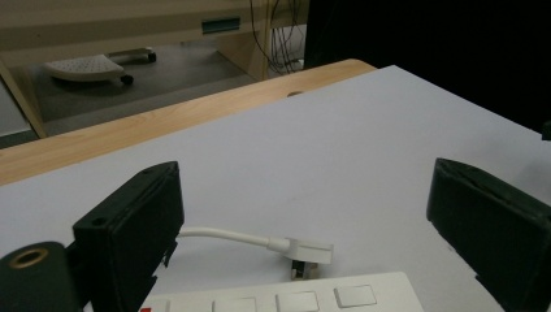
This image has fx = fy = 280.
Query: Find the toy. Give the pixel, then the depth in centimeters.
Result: Can't see any toy.
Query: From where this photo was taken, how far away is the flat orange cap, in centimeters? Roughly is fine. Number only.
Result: No flat orange cap in this image.
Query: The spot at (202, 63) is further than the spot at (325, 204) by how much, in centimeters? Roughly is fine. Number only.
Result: 162
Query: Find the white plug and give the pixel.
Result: (309, 251)
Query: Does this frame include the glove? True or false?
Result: False.
